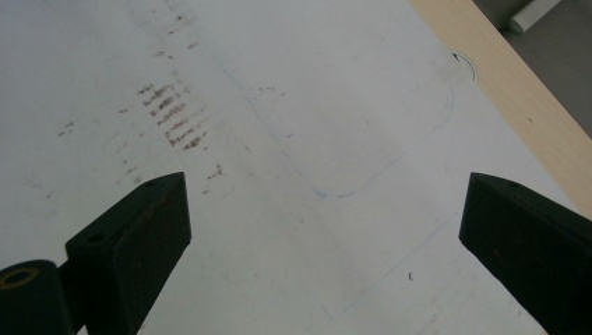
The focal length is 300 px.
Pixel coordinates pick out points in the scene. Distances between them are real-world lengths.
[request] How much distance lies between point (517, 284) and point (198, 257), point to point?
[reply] 22.1cm
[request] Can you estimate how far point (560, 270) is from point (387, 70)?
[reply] 26.7cm
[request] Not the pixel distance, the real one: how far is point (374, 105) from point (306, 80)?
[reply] 7.0cm
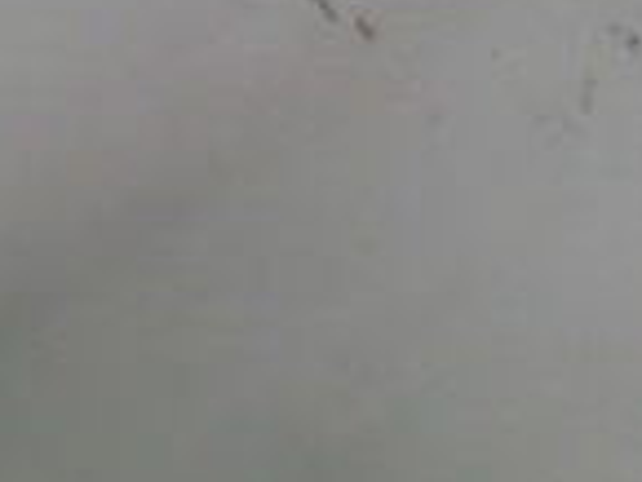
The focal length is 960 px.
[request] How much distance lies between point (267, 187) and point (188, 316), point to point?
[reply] 2.9cm
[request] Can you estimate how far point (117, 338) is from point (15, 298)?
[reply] 2.1cm
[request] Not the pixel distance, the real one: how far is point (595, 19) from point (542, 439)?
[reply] 8.5cm
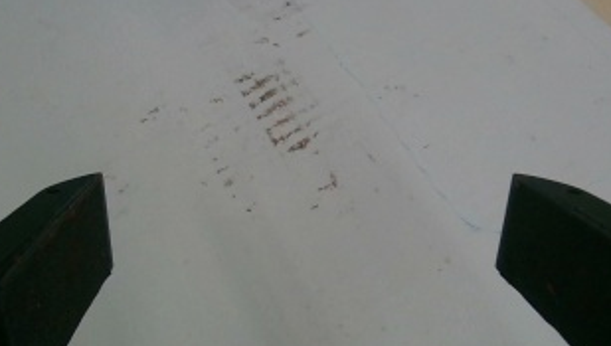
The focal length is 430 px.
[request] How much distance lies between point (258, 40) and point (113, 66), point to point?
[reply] 10.9cm
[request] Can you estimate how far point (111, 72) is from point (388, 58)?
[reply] 20.5cm
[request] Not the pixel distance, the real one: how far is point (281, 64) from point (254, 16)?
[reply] 5.0cm
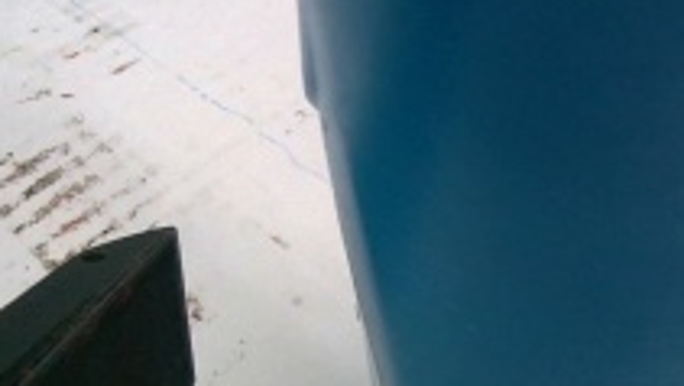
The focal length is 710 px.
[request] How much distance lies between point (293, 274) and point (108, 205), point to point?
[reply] 6.7cm
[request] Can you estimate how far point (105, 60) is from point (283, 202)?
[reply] 11.0cm
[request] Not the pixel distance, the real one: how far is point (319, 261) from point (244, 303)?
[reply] 2.4cm
